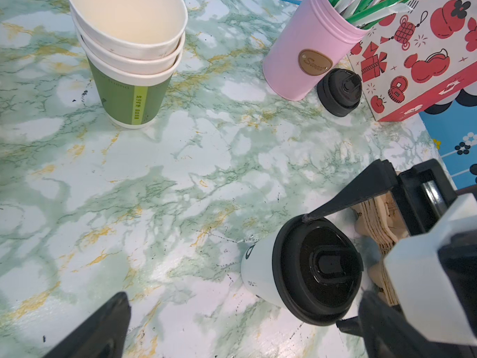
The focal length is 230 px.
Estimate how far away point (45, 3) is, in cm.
30.7
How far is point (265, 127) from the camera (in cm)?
39.6
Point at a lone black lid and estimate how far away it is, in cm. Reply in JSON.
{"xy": [338, 91], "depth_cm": 46.0}
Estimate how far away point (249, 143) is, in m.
0.370
